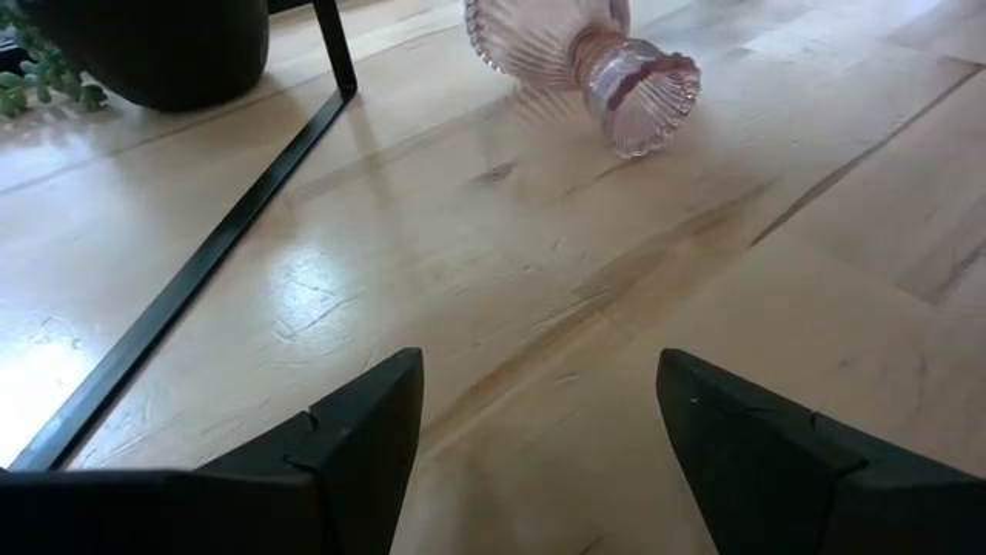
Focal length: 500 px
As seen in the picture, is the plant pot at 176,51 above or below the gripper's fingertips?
above
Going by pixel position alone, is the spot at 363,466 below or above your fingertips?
below
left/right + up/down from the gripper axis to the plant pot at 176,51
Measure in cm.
16 cm left; 8 cm up
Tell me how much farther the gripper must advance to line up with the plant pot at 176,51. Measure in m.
0.15 m
